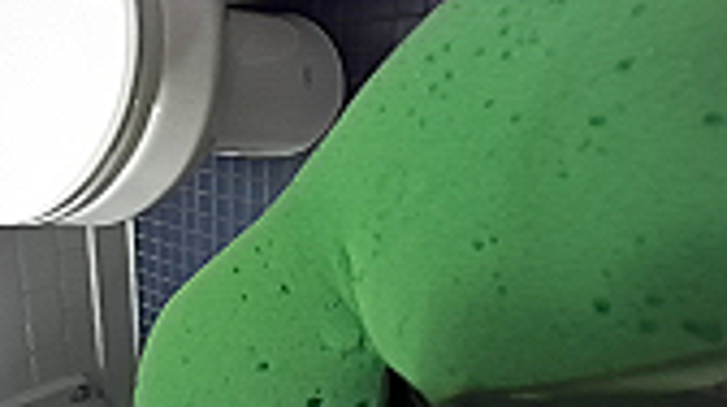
the spot at pixel (71, 97) depth (from camera): 0.309 m.
extra camera distance the spot at pixel (149, 287) compared to the spot at pixel (244, 71): 0.516 m.
larger camera distance the bright lid at (54, 97) or the spot at pixel (97, 283): The spot at pixel (97, 283).
measured depth of the spot at pixel (131, 114): 0.304 m.
